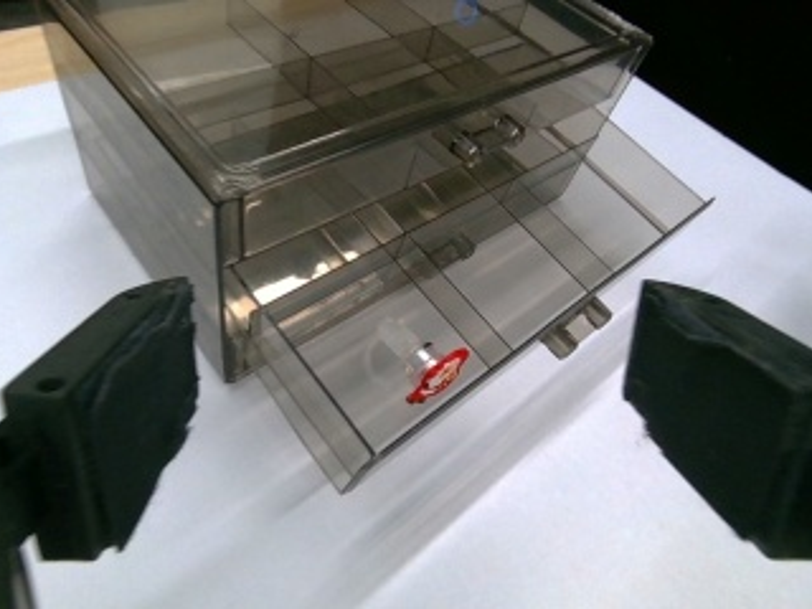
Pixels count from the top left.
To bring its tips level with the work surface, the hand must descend 118 millimetres.
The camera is 210 millimetres above the work surface.
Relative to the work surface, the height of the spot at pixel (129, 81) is 105 millimetres.
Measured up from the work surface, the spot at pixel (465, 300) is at 0 millimetres.
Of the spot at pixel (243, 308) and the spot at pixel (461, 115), the spot at pixel (461, 115) is higher.
